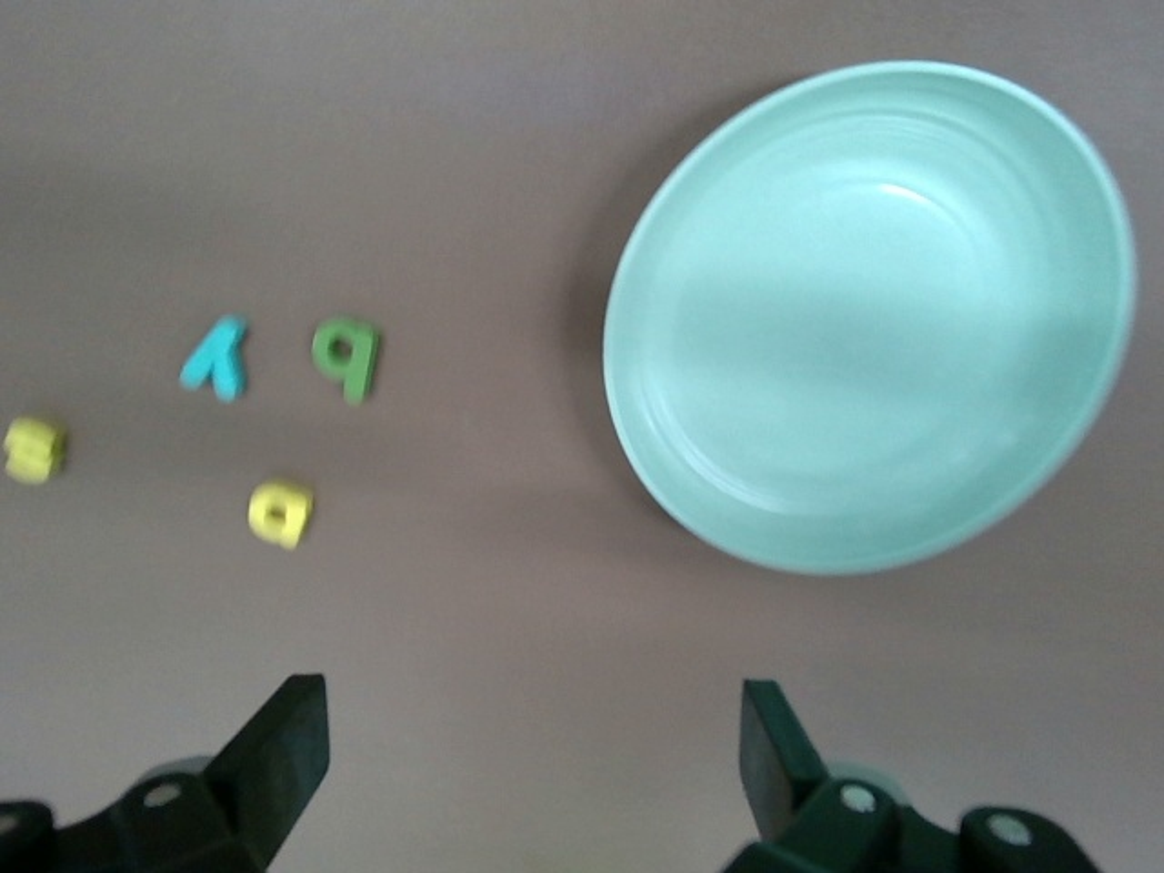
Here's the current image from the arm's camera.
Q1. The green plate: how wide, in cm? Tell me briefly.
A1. The width across the green plate works out to 19.8 centimetres.

